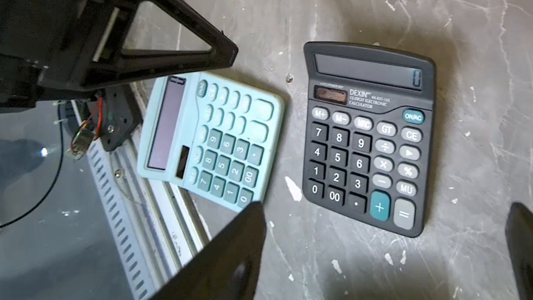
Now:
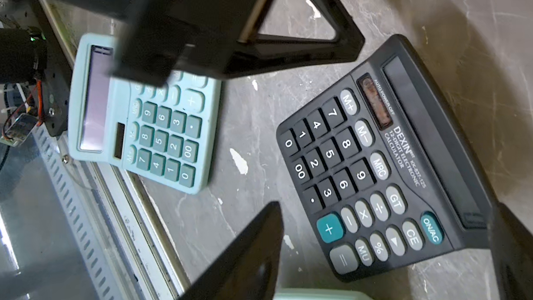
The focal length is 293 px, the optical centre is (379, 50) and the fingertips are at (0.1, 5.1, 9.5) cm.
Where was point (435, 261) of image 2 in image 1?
[474, 292]
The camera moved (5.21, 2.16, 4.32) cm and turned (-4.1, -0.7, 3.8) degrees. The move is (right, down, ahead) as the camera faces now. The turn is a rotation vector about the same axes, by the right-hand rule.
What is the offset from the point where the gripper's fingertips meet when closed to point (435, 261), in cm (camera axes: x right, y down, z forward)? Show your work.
Same point in image 1: (474, 292)
Lens distortion: small
Without the rotation = (474, 292) rotated by (4.1, 0.7, -3.8) degrees = (487, 253)
Disparity in x = 487 − 435 = 52 px
Pixels from centre = 487 − 379 = 108 px
Depth = (focal length × move right − pixels from centre × move ahead) ÷ disparity = (293 × 5.21 − 108 × 4.32) ÷ 52 = (1526.53 − 466.56) ÷ 52 = 1059.97 ÷ 52 = 20.4 cm
Right of the camera ≈ 3.8 cm
Down from the camera ≈ 13.7 cm
Offset = (right, down, depth) − fingertips = (3.8, 13.7, 20.4) − (0.1, 5.1, 9.5) = (3.7, 8.6, 10.9) cm
Would closing now pinch that exact spot? no
